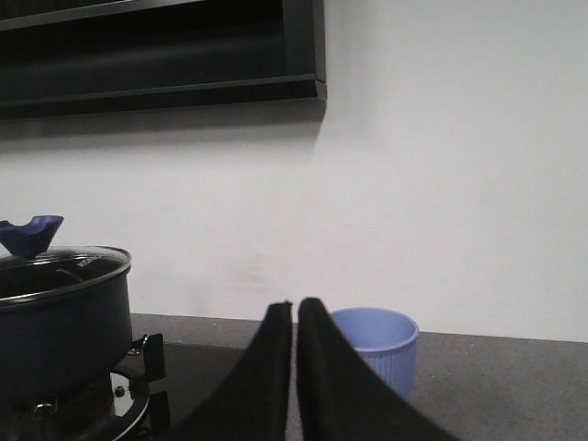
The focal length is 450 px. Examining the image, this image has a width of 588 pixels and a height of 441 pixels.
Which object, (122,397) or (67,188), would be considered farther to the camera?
(67,188)

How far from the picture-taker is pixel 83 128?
694 mm

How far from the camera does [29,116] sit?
2.087 feet

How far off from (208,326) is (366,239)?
259 mm

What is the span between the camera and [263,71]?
0.55 metres

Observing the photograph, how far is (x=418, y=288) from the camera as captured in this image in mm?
593

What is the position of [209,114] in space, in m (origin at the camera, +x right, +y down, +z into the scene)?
(-0.118, -0.149, 0.632)

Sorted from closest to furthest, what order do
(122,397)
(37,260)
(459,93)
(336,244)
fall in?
1. (37,260)
2. (122,397)
3. (459,93)
4. (336,244)

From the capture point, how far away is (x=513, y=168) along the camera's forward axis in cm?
53.0

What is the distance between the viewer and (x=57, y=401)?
1.254 feet

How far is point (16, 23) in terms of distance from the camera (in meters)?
0.60

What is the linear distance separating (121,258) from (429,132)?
37.8 cm

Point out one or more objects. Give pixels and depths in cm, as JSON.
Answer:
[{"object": "dark wall shelf", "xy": [165, 54], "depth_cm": 58.4}]

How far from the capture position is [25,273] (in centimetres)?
38.8

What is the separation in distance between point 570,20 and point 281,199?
390 millimetres

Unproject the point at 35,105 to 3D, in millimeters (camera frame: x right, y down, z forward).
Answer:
(-356, -158, 628)

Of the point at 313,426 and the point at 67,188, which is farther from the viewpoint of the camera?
the point at 67,188

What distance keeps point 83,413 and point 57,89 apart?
0.45m
